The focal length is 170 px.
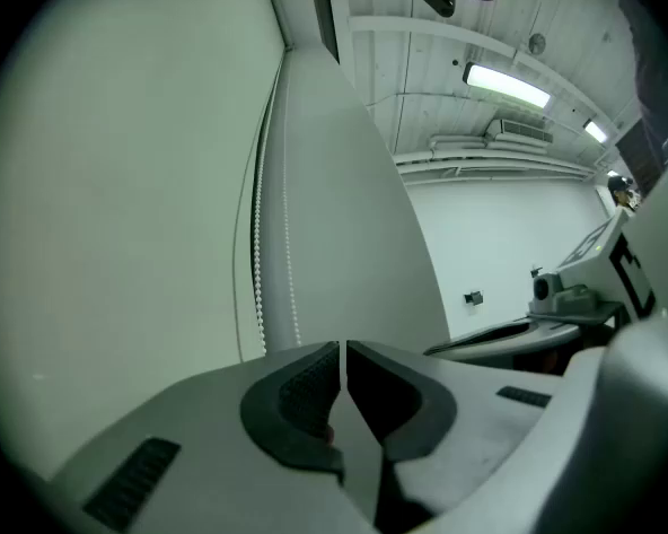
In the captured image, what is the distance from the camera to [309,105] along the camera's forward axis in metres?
0.306

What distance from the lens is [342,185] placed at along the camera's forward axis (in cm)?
23.5

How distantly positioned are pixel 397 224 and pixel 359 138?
18.0 cm

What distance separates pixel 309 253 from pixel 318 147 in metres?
0.199

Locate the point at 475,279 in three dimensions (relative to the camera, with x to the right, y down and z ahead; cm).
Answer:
(155.5, 15.2, 153.5)

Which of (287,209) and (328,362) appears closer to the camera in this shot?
(328,362)

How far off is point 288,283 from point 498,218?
2667mm

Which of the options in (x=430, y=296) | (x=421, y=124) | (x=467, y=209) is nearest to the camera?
(x=430, y=296)

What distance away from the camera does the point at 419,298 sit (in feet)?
0.600

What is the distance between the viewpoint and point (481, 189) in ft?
5.665

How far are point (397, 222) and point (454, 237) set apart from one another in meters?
1.974

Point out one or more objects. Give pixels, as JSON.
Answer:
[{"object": "ceiling light strip", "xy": [507, 82]}, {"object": "bead chain", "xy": [257, 274]}]

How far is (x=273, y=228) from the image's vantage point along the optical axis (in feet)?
0.784

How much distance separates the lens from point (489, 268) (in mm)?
1526

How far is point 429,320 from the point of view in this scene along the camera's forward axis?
0.175 meters

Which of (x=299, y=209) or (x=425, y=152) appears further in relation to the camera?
(x=425, y=152)

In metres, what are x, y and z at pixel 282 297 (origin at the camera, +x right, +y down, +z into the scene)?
(-0.066, 0.039, 0.215)

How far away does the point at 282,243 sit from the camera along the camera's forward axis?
0.231 metres
